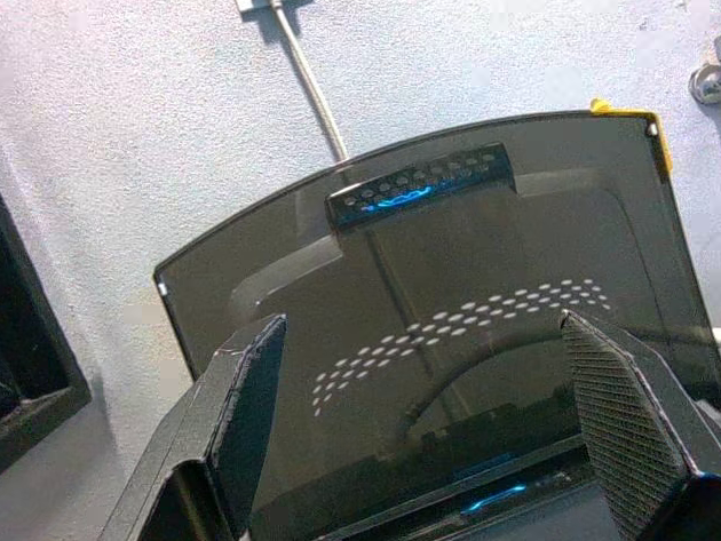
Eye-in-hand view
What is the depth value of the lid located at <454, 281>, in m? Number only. 0.370
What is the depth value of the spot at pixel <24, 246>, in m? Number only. 0.475
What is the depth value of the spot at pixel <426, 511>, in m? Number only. 0.380
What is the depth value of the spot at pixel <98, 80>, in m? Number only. 0.489
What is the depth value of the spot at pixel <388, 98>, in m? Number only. 0.527
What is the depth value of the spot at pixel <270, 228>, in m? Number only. 0.350
